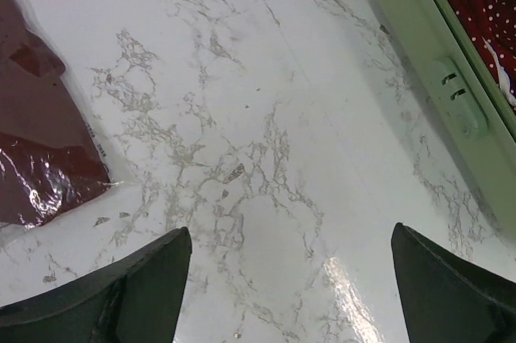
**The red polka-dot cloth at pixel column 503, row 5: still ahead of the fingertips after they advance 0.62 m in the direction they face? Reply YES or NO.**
NO

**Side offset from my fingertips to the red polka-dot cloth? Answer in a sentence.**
I'd say 0.190 m to the right.

